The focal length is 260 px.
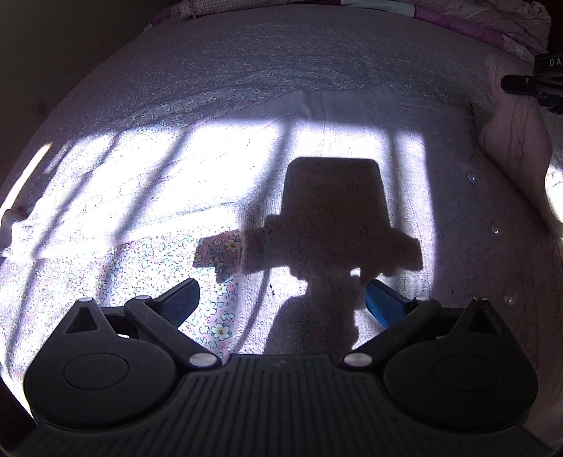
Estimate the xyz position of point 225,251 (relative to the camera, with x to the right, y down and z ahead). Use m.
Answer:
(-0.045, 0.023, 0.207)

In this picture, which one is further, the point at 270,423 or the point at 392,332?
the point at 392,332

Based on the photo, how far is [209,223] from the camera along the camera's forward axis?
22.1 centimetres

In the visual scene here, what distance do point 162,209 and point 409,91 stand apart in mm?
373

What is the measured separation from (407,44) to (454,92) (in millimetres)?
236

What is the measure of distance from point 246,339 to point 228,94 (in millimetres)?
315

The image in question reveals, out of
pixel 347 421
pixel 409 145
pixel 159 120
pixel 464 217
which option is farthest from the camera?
pixel 159 120

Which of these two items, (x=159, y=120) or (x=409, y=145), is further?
(x=159, y=120)

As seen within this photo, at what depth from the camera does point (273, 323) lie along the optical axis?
0.577ft

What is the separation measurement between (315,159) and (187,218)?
5.33 inches

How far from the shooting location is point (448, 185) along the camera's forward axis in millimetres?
232

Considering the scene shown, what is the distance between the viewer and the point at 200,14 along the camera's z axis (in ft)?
2.225

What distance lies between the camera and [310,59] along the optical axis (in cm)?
39.7

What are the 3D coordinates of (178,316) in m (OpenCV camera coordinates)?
(-0.049, 0.044, 0.112)

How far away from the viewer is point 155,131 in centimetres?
30.3

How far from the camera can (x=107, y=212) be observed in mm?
235

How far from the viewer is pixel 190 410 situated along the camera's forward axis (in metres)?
0.041

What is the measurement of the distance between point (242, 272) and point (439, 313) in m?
0.145

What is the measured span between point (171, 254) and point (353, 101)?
28.2 cm

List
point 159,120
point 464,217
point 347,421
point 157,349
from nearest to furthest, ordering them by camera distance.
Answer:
point 347,421 < point 157,349 < point 464,217 < point 159,120

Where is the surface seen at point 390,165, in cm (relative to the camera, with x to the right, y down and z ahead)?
(11.0, -5.8, 24.8)

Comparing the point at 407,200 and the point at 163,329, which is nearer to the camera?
the point at 163,329

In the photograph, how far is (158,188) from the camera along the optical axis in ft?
0.812
